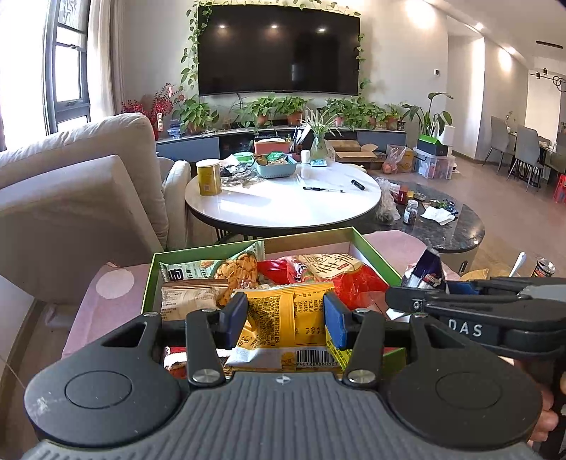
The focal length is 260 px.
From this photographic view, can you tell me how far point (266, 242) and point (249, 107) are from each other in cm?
217.7

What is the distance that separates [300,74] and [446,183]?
73.79 inches

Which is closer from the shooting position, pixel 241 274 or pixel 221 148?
pixel 241 274

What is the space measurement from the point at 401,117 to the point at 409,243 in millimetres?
2700

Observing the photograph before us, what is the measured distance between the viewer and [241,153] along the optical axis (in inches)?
48.29

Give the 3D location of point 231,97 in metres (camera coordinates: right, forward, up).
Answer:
(-0.467, 2.155, 1.275)

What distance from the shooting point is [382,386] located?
58mm

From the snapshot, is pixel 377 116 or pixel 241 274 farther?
pixel 377 116

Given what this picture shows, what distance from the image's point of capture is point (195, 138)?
2.06m

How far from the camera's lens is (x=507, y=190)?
2.51 metres

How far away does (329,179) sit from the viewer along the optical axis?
103.5cm

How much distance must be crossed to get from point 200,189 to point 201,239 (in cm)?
27.3

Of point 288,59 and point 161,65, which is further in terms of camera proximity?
point 288,59

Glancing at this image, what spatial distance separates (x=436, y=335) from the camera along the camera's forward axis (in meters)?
0.08

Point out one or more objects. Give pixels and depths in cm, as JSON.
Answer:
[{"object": "green box", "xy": [380, 264], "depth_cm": 30.6}, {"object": "yellow snack packet", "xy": [283, 326], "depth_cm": 13.2}]

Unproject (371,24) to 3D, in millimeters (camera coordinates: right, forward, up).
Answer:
(949, 2011, 2249)

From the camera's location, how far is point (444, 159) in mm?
2335

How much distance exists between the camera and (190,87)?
1987 millimetres
